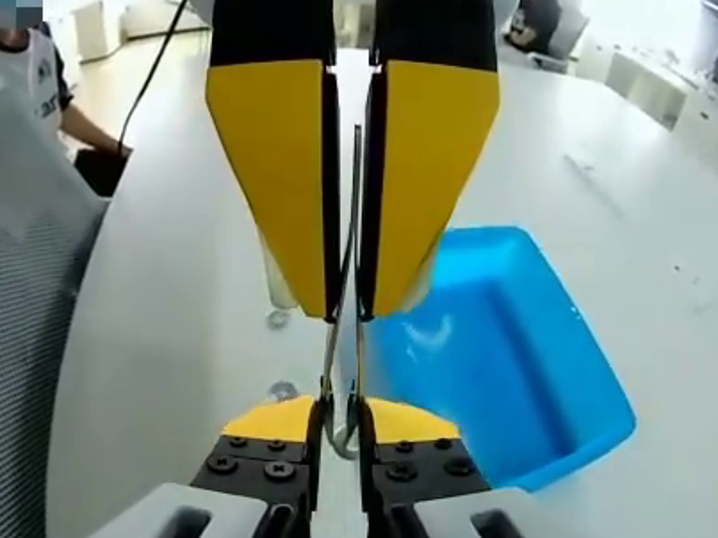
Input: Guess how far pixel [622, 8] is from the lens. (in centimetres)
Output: Estimated at 248 centimetres.
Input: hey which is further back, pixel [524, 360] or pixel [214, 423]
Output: The farther one is pixel [524, 360].
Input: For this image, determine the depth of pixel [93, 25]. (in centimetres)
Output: I'd estimate 244 centimetres.
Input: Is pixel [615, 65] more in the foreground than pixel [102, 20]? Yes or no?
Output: Yes
